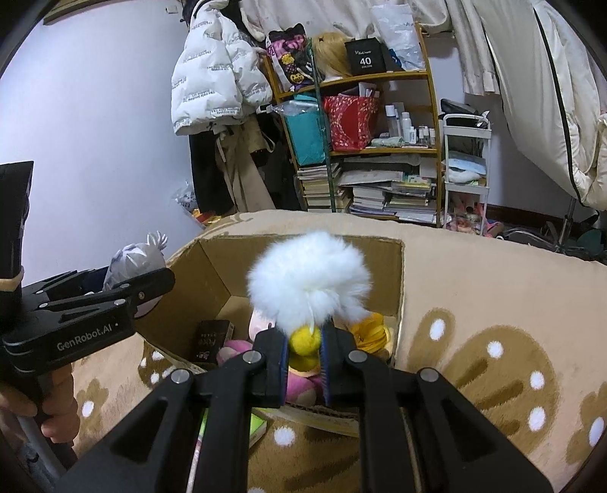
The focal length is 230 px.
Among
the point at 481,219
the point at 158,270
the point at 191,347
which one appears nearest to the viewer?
the point at 158,270

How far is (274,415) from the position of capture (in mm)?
190

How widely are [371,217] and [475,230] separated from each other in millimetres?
507

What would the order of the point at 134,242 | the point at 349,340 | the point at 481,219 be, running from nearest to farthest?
the point at 349,340, the point at 481,219, the point at 134,242

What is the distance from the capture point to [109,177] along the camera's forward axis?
0.843 meters

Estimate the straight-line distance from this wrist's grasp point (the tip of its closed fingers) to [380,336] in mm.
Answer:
80

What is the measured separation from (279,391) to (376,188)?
1071 mm

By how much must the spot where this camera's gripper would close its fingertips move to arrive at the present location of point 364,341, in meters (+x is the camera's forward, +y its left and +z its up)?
(0.040, -0.047, -0.033)

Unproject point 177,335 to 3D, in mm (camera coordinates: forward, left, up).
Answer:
(251, 157, -106)

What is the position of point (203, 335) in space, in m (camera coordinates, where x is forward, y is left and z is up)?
(0.262, 0.124, -0.105)

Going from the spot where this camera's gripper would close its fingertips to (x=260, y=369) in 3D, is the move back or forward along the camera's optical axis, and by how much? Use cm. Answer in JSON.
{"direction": "back", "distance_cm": 5.4}

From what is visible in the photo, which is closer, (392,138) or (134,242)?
(392,138)

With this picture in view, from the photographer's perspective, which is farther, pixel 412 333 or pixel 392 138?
pixel 392 138

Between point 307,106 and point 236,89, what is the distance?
30.8 cm

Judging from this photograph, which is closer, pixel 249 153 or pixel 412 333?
pixel 412 333

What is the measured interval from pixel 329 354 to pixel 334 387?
0.015m

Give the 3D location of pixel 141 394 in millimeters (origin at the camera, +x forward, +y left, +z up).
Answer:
(223, 225, -200)

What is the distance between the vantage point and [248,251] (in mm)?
261

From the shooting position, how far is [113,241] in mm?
926

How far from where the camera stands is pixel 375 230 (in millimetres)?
417

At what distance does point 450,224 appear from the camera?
89.8 cm

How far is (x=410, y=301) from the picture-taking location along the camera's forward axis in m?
0.266

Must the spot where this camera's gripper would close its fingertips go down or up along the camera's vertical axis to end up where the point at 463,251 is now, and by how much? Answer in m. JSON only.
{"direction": "up", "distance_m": 0.036}

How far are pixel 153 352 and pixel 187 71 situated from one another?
1.000m

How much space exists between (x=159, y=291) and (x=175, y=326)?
0.428 ft

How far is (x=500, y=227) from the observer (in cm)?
87.2

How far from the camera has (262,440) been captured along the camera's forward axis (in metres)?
0.172
